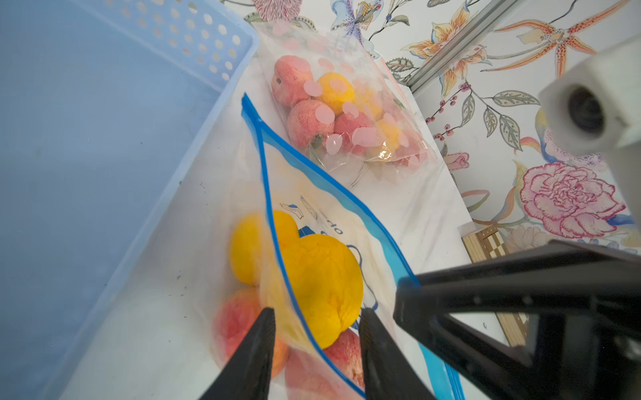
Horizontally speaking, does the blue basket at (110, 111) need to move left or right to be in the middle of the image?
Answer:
right
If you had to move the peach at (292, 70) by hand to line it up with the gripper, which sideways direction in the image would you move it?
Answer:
right
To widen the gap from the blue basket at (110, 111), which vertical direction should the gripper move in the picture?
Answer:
down
